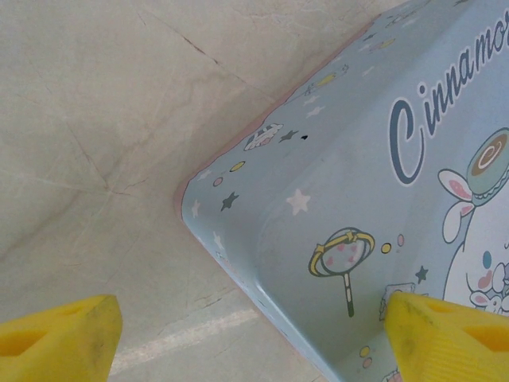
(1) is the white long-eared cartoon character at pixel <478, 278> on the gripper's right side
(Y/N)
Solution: Y.
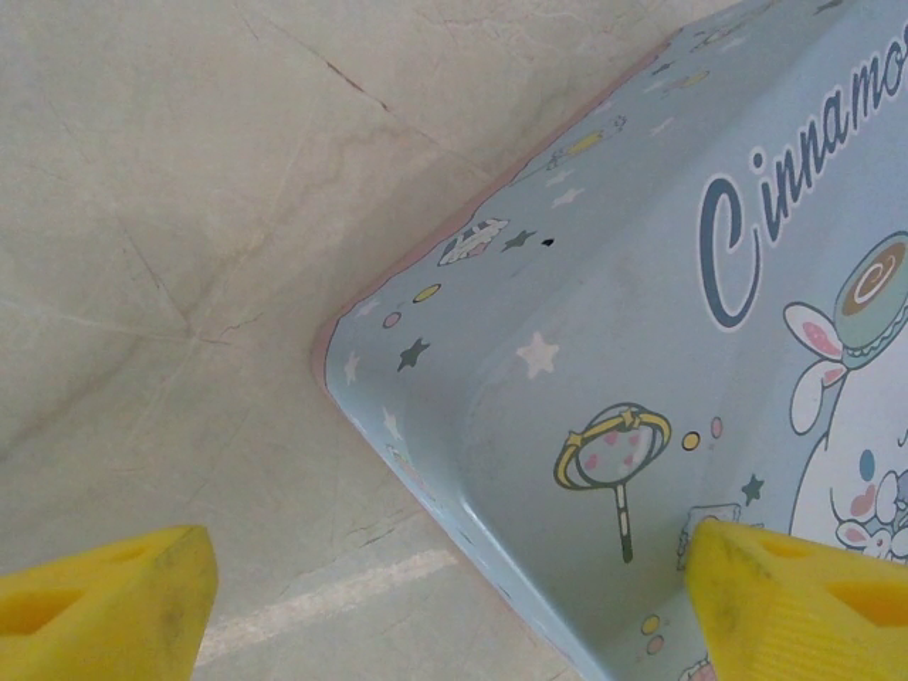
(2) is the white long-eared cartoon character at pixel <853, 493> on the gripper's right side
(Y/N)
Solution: Y.
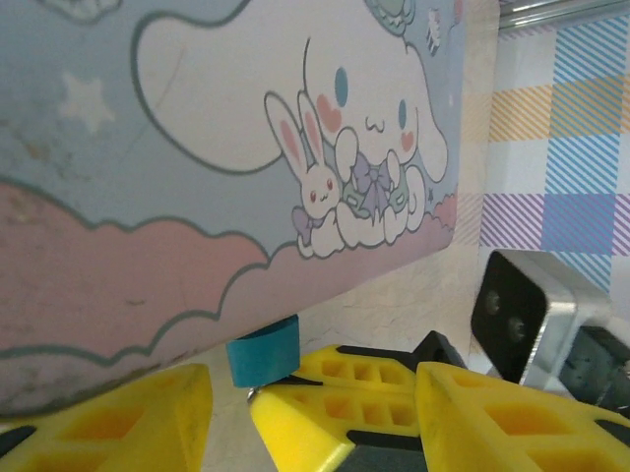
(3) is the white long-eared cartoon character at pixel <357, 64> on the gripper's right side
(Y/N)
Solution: Y.
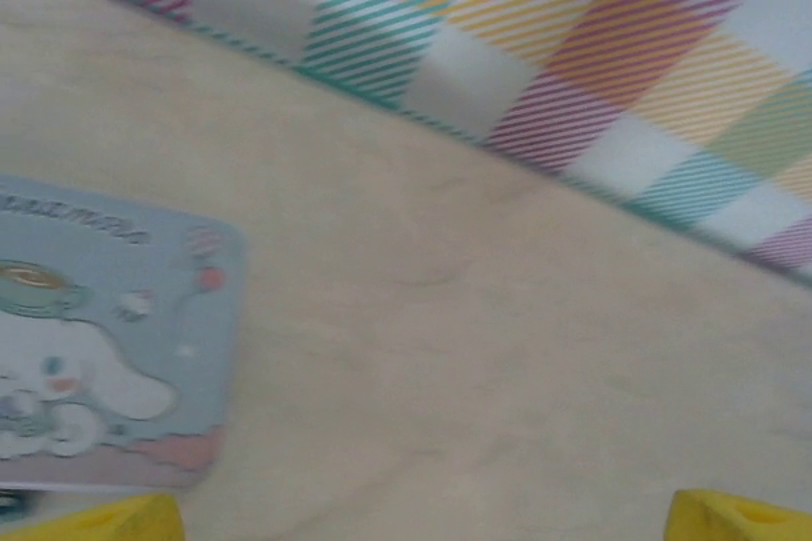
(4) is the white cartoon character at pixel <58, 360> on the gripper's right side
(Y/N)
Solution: N.
